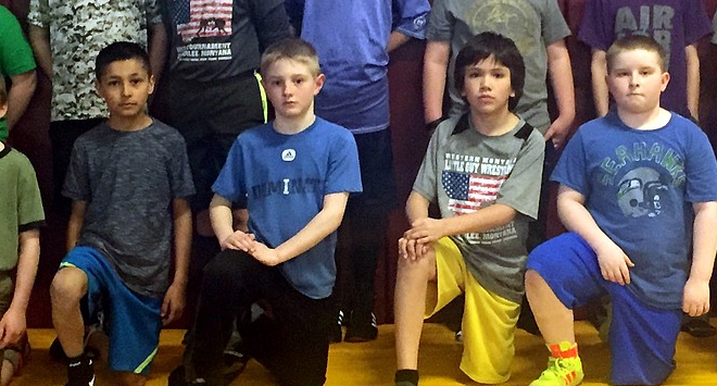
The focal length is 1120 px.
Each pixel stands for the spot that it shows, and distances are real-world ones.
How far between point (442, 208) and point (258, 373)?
0.82 metres

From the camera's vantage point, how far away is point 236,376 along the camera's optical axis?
3.69 m

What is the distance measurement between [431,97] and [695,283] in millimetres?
1208

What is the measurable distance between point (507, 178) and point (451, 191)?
0.19 meters

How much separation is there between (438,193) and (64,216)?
4.92 feet

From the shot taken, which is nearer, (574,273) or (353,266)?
(574,273)

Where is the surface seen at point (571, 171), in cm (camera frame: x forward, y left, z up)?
(354, -68, 7)

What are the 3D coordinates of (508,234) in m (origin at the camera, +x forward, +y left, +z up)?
(3.57, -0.48, -0.13)

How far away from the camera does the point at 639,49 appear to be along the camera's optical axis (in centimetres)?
339

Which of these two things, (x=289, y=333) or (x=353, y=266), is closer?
(x=289, y=333)

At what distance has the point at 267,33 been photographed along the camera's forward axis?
395 cm

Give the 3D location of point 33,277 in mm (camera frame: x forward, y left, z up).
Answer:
(3606, 1010, -262)

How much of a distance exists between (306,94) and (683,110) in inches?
56.2

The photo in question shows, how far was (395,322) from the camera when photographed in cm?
351

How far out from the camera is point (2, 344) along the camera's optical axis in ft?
11.6

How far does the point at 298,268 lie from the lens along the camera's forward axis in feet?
11.5

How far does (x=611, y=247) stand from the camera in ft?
11.1

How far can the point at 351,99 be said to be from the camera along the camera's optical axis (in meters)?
4.00

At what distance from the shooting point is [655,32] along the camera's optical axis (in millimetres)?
3925

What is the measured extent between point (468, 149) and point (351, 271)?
0.79 metres
